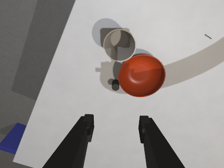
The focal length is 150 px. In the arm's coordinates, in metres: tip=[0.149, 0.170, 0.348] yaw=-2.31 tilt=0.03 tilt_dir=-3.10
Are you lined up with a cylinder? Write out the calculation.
Cylinder: pixel (115, 85)
Going straight down, the gripper lands at: (116, 36)
Error right in the picture ≈ -0.001 m
Error up in the picture ≈ -0.152 m
Picture right, in the arm's axes = (cos(yaw), sin(yaw)) = (cos(-2.31), sin(-2.31)) = (-0.674, -0.739)
Picture up, in the arm's axes = (-sin(yaw), cos(yaw)) = (0.739, -0.674)
Move = error right × picture right + error up × picture up = -0.001 × (-0.674, -0.739) + (-0.152) × (0.739, -0.674) = (-0.112, 0.103) m
Target = tip + move = (0.149, 0.170) + (-0.112, 0.103) = (0.037, 0.273) m
Distance to move = √((-0.112)² + 0.103²) = 0.152 m
Lined up (within 0.02 m)? 0.152 ≥ 0.02, so no
